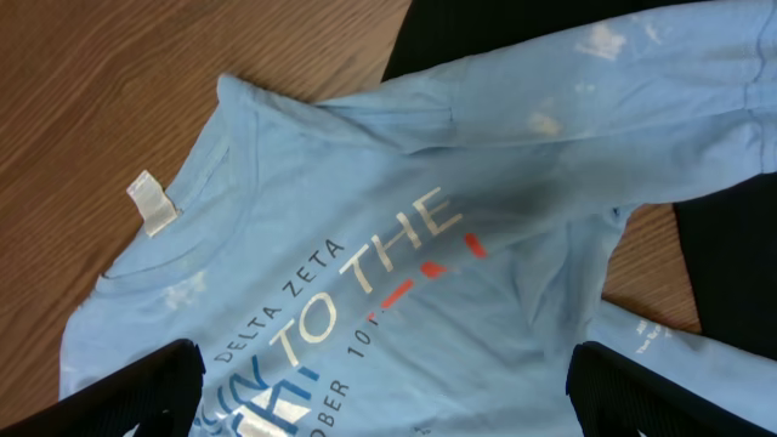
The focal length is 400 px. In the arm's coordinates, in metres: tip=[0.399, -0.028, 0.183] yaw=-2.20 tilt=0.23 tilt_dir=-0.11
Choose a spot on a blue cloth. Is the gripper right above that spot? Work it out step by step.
Blue cloth: at (414, 205)
Going straight down, the gripper lands at: (417, 205)
Gap right in the picture ≈ -0.002 m
Gap up in the picture ≈ 0.000 m
Picture right, in the arm's axes = (cos(yaw), sin(yaw)) = (cos(-2.20), sin(-2.20)) = (-0.589, -0.808)
Picture up, in the arm's axes = (-sin(yaw), cos(yaw)) = (0.808, -0.589)
Move = gap right × picture right + gap up × picture up = -0.002 × (-0.589, -0.808) + 0.000 × (0.808, -0.589) = (0.001, 0.002) m
Target = tip + move = (0.399, -0.028) + (0.001, 0.002) = (0.400, -0.026) m
Distance to move = √(0.001² + 0.002²) = 0.002 m
Lined up (within 0.02 m)? 0.002 < 0.02, so yes
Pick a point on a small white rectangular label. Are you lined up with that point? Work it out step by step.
Small white rectangular label: at (154, 205)
Going straight down, the gripper lands at: (417, 205)
Gap right in the picture ≈ -0.207 m
Gap up in the picture ≈ -0.007 m
Picture right, in the arm's axes = (cos(yaw), sin(yaw)) = (cos(-2.20), sin(-2.20)) = (-0.589, -0.808)
Picture up, in the arm's axes = (-sin(yaw), cos(yaw)) = (0.808, -0.589)
Move = gap right × picture right + gap up × picture up = -0.207 × (-0.589, -0.808) + (-0.007) × (0.808, -0.589) = (0.116, 0.171) m
Target = tip + move = (0.399, -0.028) + (0.116, 0.171) = (0.515, 0.143) m
Distance to move = √(0.116² + 0.171²) = 0.207 m
Lined up (within 0.02 m)? 0.207 ≥ 0.02, so no
